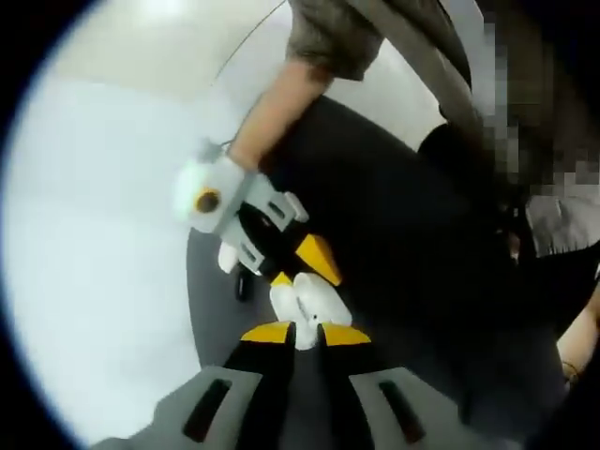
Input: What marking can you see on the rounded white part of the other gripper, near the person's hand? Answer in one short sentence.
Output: It has a yellow-orange ring around a dark centre.
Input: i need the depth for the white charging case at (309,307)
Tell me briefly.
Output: Roughly 0.149m.
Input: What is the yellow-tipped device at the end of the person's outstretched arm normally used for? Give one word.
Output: Grasping
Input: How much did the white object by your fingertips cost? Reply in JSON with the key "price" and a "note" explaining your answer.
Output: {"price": null, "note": "I can't tell what it cost from a photo."}
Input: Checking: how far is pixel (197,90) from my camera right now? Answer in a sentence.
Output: Its depth is about 0.396m.
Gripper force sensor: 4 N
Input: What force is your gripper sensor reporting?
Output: It reads 4 N.
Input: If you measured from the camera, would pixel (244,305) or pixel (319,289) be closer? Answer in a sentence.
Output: It's pixel (319,289).
